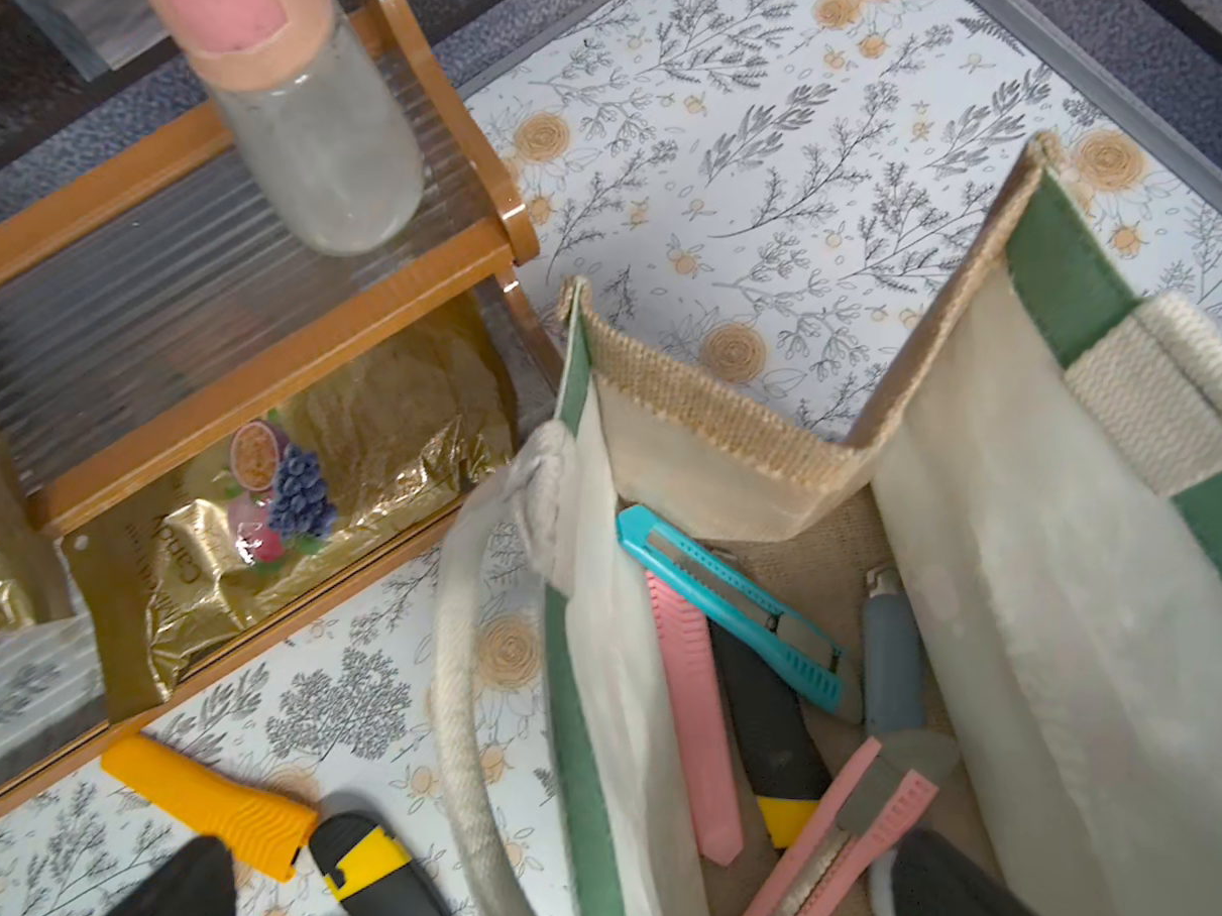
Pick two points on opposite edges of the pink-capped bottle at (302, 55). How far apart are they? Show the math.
True span ≈ 4.9 cm
Endpoints: (218, 105), (350, 28)
Span in the image = √((350 − 218)² + (105 − 28)²) = 153 px
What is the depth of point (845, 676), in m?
0.360
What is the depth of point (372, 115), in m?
0.247
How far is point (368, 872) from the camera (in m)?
0.350
